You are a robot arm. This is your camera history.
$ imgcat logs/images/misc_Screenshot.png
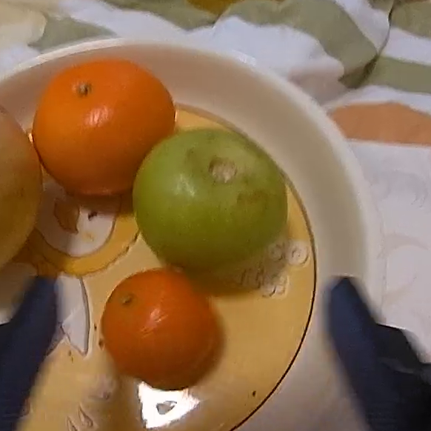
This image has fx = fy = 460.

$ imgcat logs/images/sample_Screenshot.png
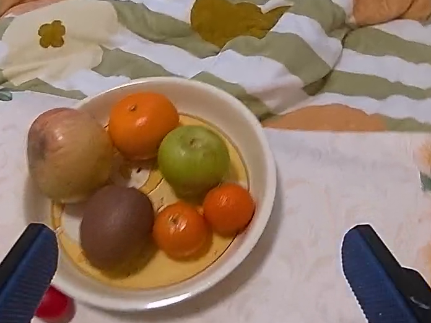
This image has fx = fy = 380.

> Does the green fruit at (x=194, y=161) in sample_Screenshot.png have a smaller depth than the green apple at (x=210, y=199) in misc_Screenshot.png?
nope
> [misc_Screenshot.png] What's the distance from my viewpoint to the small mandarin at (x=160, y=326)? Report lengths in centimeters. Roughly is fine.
13
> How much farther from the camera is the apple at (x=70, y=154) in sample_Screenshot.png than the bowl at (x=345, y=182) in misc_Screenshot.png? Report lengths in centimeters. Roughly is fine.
9
